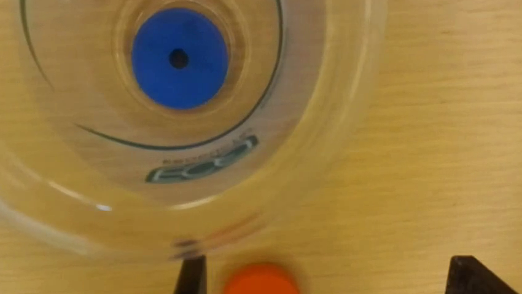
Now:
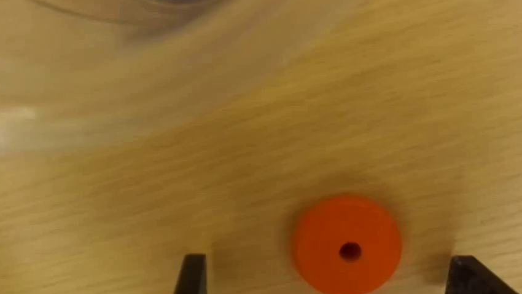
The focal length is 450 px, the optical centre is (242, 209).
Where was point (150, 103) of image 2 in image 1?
[135, 173]
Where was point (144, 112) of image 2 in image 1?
[129, 178]
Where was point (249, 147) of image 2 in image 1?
[203, 217]
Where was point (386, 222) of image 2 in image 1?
[293, 289]
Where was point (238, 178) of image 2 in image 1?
[191, 238]
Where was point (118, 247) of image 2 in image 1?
[86, 274]
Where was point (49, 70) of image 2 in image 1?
[62, 135]
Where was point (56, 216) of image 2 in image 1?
[41, 242]
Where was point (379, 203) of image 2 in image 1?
[290, 274]
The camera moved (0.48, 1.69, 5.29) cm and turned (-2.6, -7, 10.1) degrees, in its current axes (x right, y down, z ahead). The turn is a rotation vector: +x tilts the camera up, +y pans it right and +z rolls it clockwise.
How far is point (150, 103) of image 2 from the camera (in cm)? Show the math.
In image 1: (135, 173)
Lens distortion: small
With the camera's turn undone = (135, 173) rotated by (2.6, 7, -10.1) degrees = (185, 168)
Shift in y = 168 - 103 = 65 px
Pixels from centre = 168 - 209 = -41 px
Depth = (focal length * move down - pixels from centre * move ahead) / shift = (450 * 1.69 - (-41) * 5.29) / 65 = (760.5 - (-216.89)) / 65 = 977.39 / 65 = 15.0 cm
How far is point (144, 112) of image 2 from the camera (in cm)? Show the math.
In image 1: (129, 178)
Lens distortion: small
With the camera's turn undone = (129, 178) rotated by (2.6, 7, -10.1) degrees = (180, 174)
Shift in y = 174 - 112 = 62 px
Pixels from centre = 174 - 209 = -35 px
Depth = (focal length * move down - pixels from centre * move ahead) / shift = (450 * 1.69 - (-35) * 5.29) / 62 = (760.5 - (-185.15)) / 62 = 945.65 / 62 = 15.3 cm
